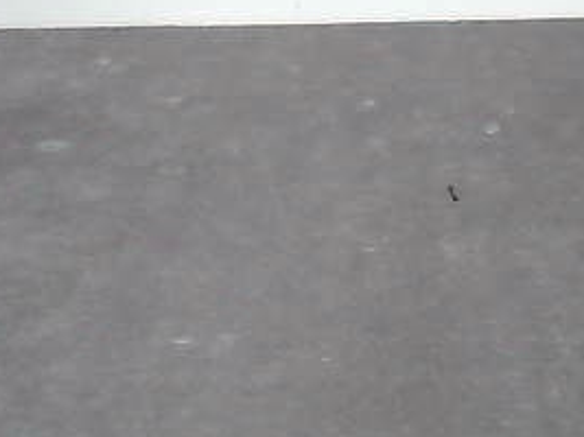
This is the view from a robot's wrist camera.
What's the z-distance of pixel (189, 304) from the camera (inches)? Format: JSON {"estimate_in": 15.4}
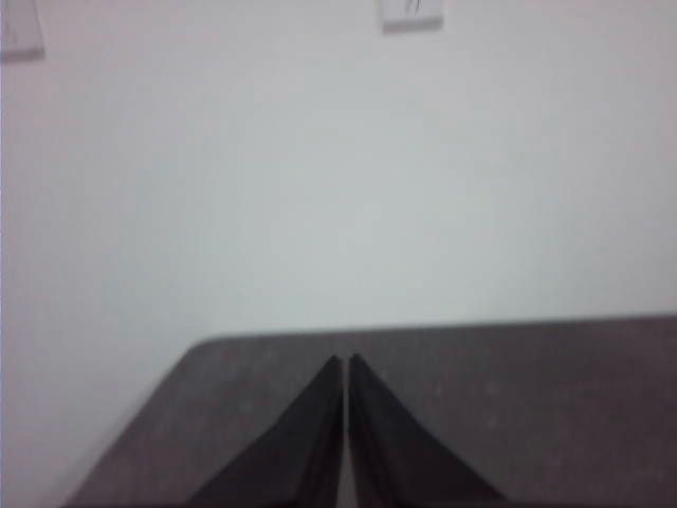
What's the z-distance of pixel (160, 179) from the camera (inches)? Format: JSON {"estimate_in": 28.2}
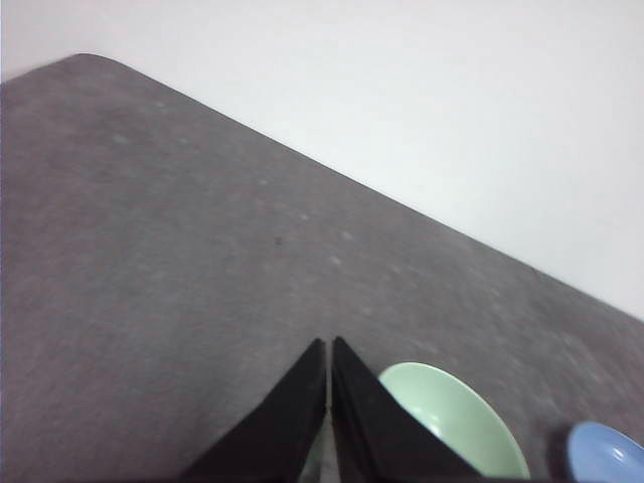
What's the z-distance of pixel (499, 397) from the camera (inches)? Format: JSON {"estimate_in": 19.8}
